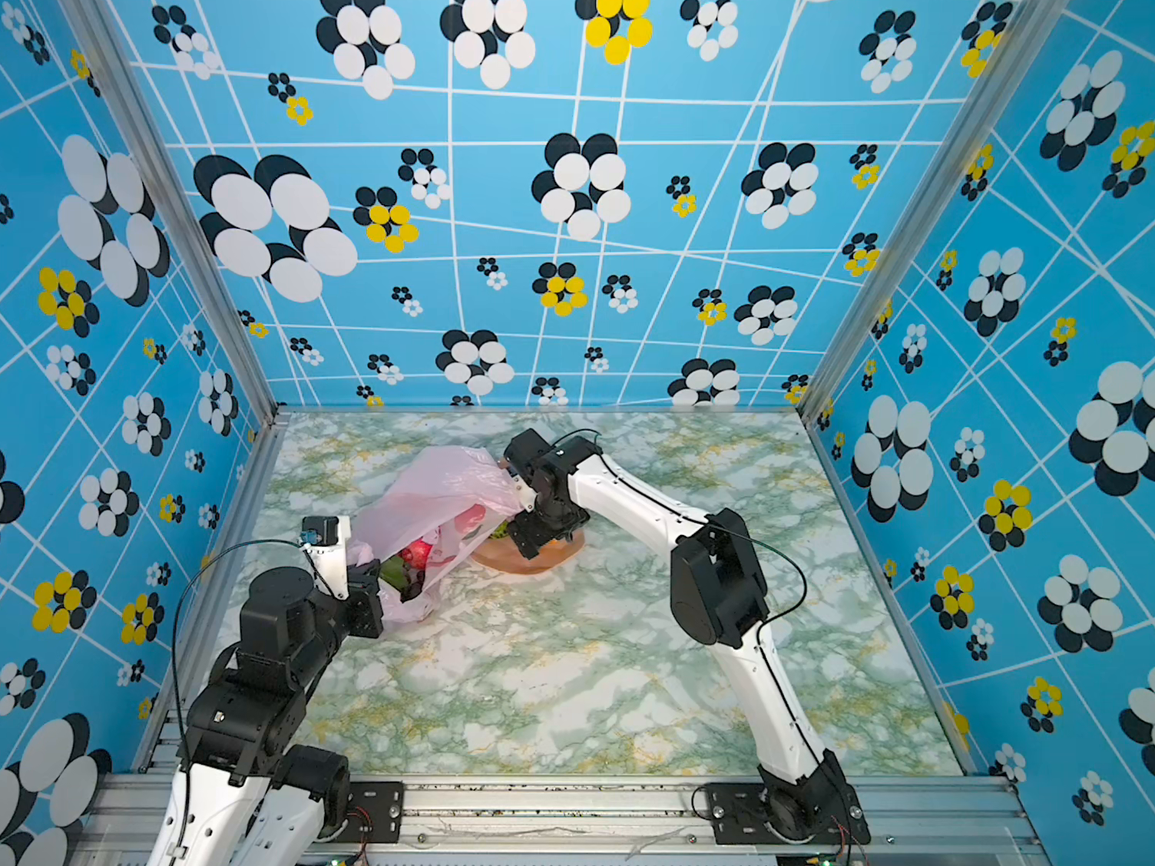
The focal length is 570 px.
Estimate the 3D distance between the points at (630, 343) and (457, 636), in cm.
65.9
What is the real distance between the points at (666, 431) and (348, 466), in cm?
66.2
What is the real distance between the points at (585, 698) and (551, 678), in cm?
5.8
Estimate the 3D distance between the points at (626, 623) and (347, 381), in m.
0.747
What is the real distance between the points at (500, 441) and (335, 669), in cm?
53.6
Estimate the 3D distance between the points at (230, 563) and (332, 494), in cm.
21.5
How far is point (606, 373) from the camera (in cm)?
120.9
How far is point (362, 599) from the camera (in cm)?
61.7
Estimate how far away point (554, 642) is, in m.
0.907
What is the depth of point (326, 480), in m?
1.116
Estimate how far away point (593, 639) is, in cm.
90.7
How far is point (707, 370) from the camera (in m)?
1.196
